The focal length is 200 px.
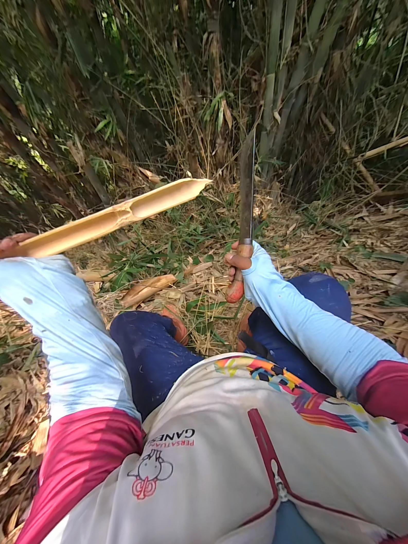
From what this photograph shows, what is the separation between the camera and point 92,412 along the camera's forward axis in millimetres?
272

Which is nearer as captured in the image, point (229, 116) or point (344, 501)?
point (344, 501)

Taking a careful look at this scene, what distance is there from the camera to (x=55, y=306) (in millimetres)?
272

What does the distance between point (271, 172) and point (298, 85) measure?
2.585 ft

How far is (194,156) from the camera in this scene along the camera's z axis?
1738 millimetres

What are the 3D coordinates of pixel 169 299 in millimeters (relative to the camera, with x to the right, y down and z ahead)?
(-192, 156, 1105)

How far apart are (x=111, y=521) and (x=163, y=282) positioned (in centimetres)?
109.4

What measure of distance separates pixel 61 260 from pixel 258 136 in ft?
7.381

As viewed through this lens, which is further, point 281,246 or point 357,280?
point 281,246

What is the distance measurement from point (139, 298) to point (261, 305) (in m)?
0.898

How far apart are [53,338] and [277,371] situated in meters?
0.352

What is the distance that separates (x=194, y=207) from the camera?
1.898 m

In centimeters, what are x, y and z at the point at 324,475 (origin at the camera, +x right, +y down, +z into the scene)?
(9.4, 15.8, 15.3)

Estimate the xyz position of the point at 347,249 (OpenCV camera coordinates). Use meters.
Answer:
(1.078, -0.171, 1.476)

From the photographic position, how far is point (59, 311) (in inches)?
10.71

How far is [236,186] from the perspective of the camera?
2.084 metres

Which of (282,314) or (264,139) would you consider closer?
(282,314)

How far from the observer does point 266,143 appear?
6.557 feet

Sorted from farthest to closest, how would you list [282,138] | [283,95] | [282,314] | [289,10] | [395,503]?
[282,138] → [283,95] → [289,10] → [282,314] → [395,503]

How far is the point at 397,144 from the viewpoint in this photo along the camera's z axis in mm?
1725

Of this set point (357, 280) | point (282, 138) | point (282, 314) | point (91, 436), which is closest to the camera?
point (91, 436)

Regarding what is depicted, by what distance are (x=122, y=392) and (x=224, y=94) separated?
205.8 centimetres

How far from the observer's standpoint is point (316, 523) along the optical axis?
4.99 inches
